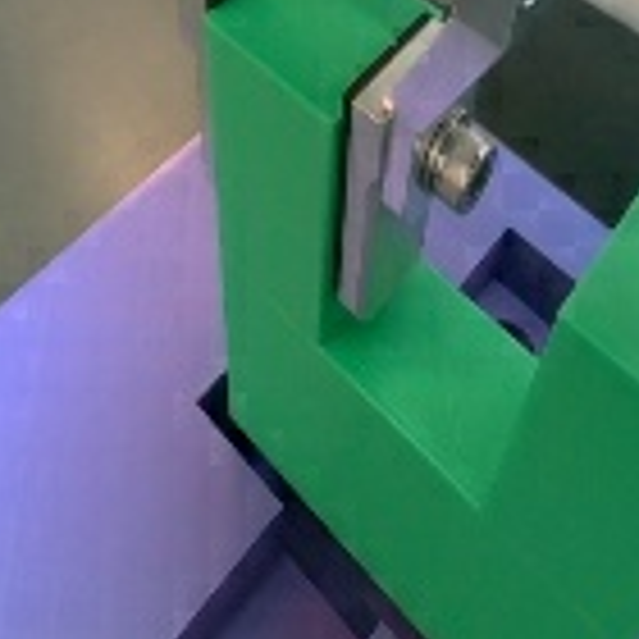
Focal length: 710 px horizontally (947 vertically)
Checking: how far is point (x=139, y=408) from my camera right now?
Roughly 201 mm
Length of the straight line joining point (x=253, y=134) and point (x=504, y=545)?
Roughly 73 mm
In this image, which is closer: point (x=581, y=317) or point (x=157, y=235)?
Point (x=581, y=317)
